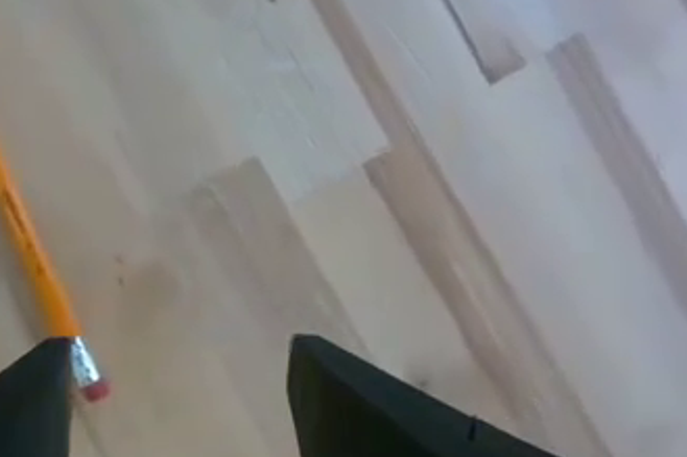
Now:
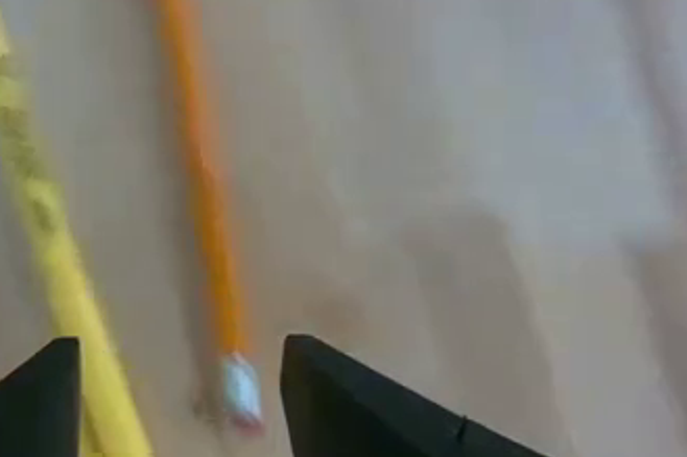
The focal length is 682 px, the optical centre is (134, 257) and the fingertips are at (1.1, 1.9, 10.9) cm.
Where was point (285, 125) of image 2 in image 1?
[64, 138]
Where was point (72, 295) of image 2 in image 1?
out of view
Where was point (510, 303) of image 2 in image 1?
[285, 234]
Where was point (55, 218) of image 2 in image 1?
out of view
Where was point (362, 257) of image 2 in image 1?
[158, 228]
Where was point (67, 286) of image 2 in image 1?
out of view
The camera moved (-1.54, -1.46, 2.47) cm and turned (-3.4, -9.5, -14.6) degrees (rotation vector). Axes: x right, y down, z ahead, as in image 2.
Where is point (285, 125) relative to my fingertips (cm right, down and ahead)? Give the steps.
Match in image 1: (64, 138)
Lens distortion: small
Without the rotation = (64, 138) rotated by (3.4, 9.5, 14.6) degrees = (214, 96)
Parallax in x = 214 - 285 = -71 px
Pixels from centre = 214 - 134 = 80 px
Depth = (focal length × move right - pixels from centre × move ahead) / parallax = (682 × (-1.54) - 80 × 2.47) / (-71) = (-1050.28 - 197.6) / (-71) = -1247.88 / (-71) = 17.6 cm
Right of the camera = (x - centre x) × depth / focal length = (285 - 134) × 17.6 / 682 = 3.9 cm
Down from the camera = (y - centre y) × depth / focal length = (125 - 257) × 17.6 / 682 = -3.4 cm
From the fingertips = (right, down, depth) - fingertips = (3.9, -3.4, 17.6) - (1.1, 1.9, 10.9) = (2.8, -5.3, 6.7) cm
Between the fingers? no
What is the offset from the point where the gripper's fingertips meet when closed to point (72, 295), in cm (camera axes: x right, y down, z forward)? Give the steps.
Match in image 1: out of view, so can't triangulate
Estimated depth ≈ 16.9 cm
Right of the camera = (x - centre x) × depth / focal length = (72 - 134) × 16.9 / 682 = -1.5 cm
Down from the camera = (y - centre y) × depth / focal length = (295 - 257) × 16.9 / 682 = 0.9 cm
From the fingertips = (right, down, depth) - fingertips = (-1.5, 0.9, 16.9) - (1.1, 1.9, 10.9) = (-2.6, -1.0, 6.0) cm
Between the fingers? no
